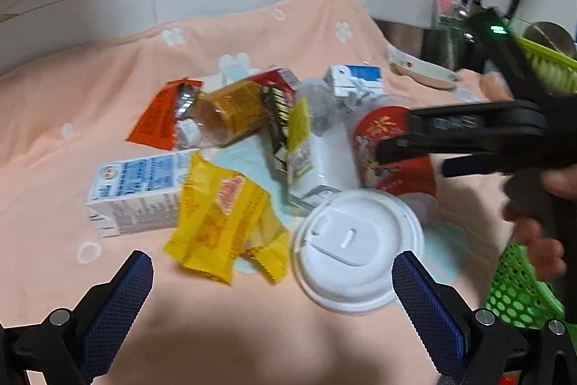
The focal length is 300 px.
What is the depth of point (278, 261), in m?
0.193
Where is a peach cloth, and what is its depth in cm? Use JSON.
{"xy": [43, 269], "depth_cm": 19.5}
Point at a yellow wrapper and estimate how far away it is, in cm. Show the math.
Location: (224, 224)
Edges: (179, 207), (287, 245)
Span in pixels = sqrt((287 - 179)^2 + (245 - 207)^2) = 114 px
Real span: about 7.8 cm
Distance from the camera = focal length * real span / span in pixels = 300 * 7.8 / 114 = 20.5 cm
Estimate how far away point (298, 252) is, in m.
0.209
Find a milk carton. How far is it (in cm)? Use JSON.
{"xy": [137, 193], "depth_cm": 22.7}
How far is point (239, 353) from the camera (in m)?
0.156
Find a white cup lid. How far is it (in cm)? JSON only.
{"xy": [360, 249], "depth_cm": 18.4}
